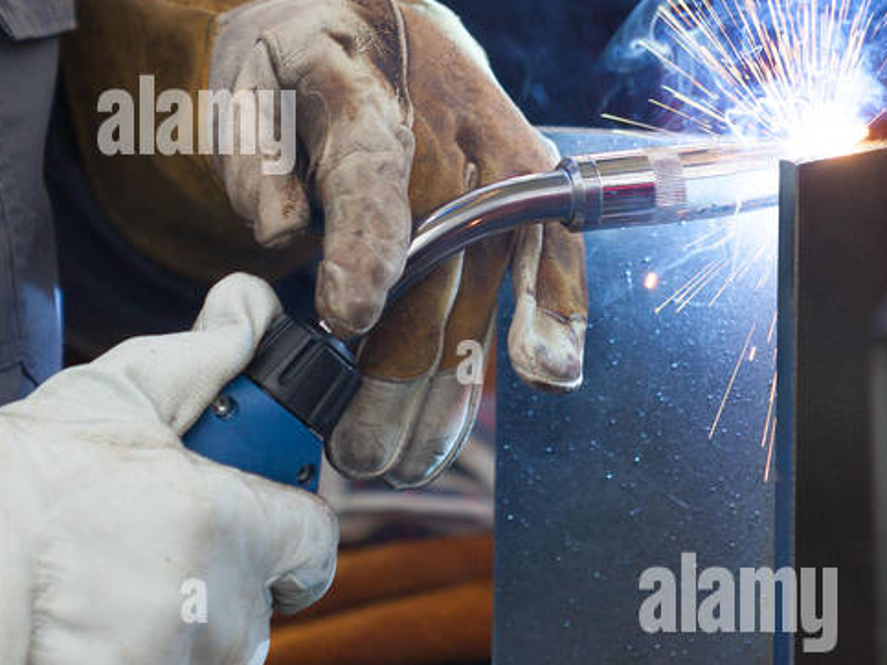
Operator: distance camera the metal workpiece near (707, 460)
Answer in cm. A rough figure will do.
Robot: Close to 109 cm.
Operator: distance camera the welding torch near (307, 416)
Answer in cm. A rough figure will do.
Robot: Close to 107 cm.
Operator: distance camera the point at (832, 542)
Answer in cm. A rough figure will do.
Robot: Close to 103 cm.
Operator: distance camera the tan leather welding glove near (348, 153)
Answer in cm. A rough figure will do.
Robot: Close to 110 cm.
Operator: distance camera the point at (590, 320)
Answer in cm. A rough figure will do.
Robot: Close to 112 cm.
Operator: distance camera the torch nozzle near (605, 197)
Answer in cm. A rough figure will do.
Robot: Close to 110 cm.
